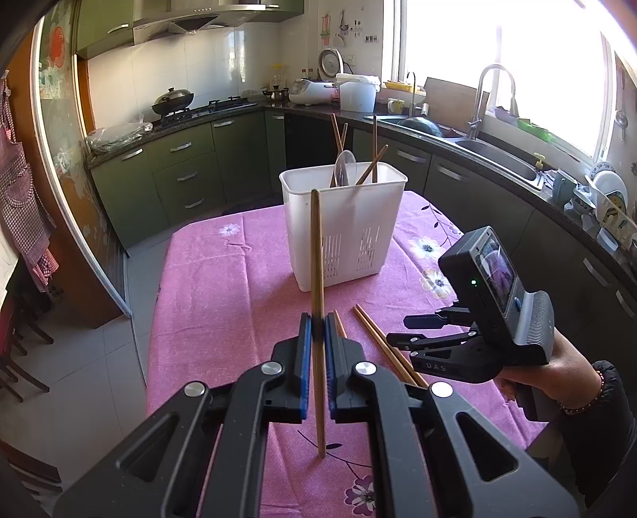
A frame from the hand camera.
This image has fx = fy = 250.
depth of pixel (262, 93)
about 165 centimeters

Which is closer to where the photo was taken from, pixel (135, 324) or pixel (487, 205)?
pixel (487, 205)

Compare the depth of pixel (466, 155) and pixel (488, 287). Which is farther?
pixel (466, 155)

From where this photo was taken, how far away is pixel (204, 356)?
about 26 centimeters

Tell me how far into the scene pixel (303, 304) sits, measured from the camera.
about 33 centimeters

Not the pixel distance, the real one: how far is pixel (303, 304) from pixel (204, 356)?
about 15 centimeters

Say how far pixel (466, 155) is from pixel (262, 93).
about 172 centimeters

Measure pixel (135, 324) to pixel (488, 287), straight line.
about 148 centimeters

